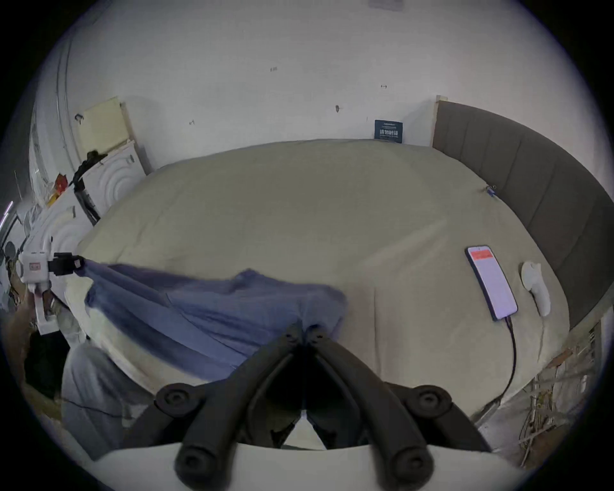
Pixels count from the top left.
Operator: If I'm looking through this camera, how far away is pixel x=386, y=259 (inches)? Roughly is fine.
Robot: 11
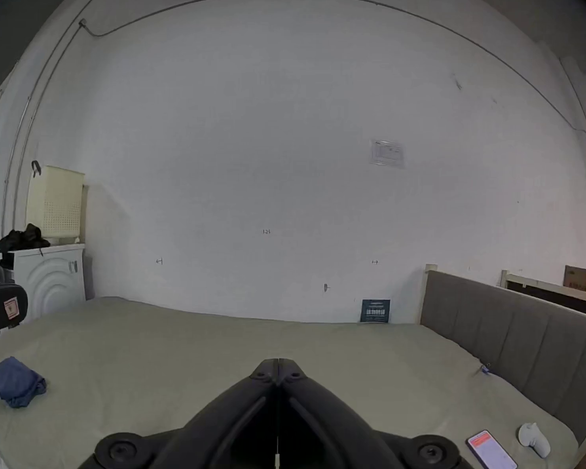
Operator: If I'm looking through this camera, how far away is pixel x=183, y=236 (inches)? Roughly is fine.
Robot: 46
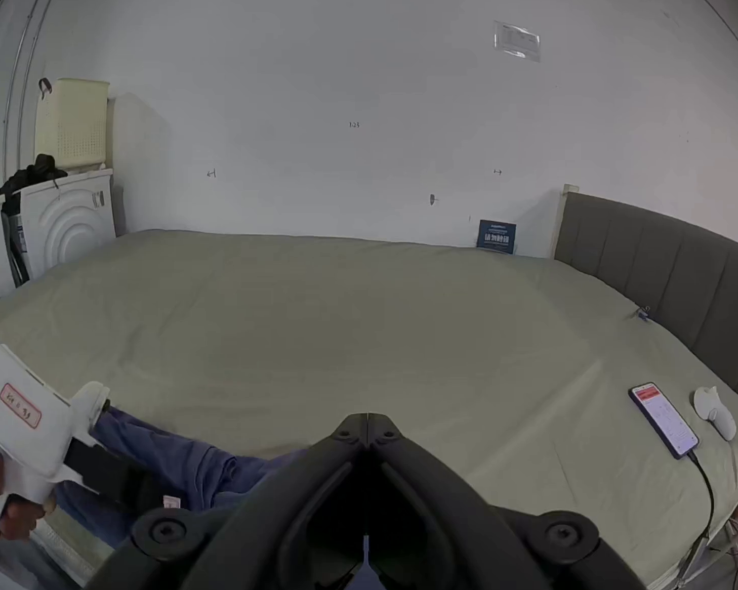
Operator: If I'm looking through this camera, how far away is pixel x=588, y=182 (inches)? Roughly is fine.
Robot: 40
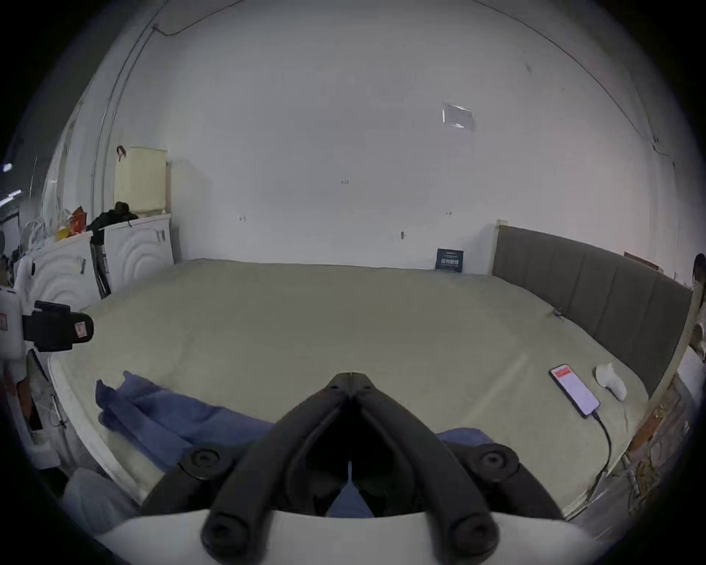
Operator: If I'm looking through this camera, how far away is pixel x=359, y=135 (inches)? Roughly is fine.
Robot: 38
